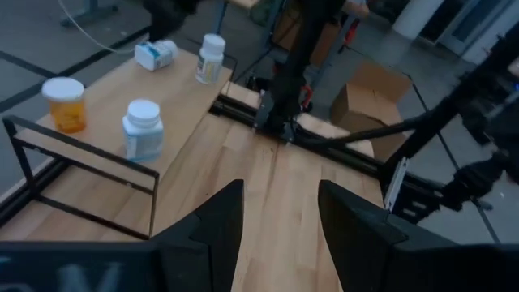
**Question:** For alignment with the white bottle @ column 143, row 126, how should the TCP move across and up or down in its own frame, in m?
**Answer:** left by 0.165 and down by 0.035

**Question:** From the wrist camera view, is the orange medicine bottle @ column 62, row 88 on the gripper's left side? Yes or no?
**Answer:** Yes

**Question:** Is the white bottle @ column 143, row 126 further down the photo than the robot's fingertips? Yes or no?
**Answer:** No

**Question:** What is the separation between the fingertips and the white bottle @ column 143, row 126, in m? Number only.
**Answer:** 0.288

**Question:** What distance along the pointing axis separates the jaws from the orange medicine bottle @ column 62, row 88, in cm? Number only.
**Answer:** 25.1

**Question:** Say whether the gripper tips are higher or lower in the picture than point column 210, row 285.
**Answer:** Higher

